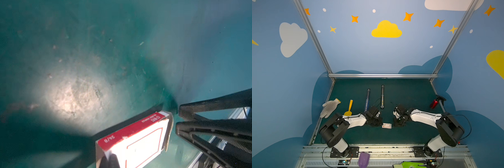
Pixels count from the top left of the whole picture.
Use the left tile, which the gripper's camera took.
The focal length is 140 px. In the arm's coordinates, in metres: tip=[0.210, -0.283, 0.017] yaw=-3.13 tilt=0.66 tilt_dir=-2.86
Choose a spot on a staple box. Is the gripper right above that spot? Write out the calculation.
Staple box: at (138, 146)
Where the gripper would land: (101, 147)
Error right in the image ≈ 0.029 m
Error up in the image ≈ -0.006 m
Image right, in the arm's axes = (cos(yaw), sin(yaw)) = (cos(-3.13), sin(-3.13)) = (-1.000, -0.012)
Image up, in the arm's axes = (-sin(yaw), cos(yaw)) = (0.012, -1.000)
Move = error right × image right + error up × image up = 0.029 × (-1.000, -0.012) + (-0.006) × (0.012, -1.000) = (-0.029, 0.006) m
New position = tip + move = (0.210, -0.283) + (-0.029, 0.006) = (0.181, -0.277) m
Length of the move = √((-0.029)² + 0.006²) = 0.030 m
Lined up (within 0.02 m)? 0.030 ≥ 0.02, so no
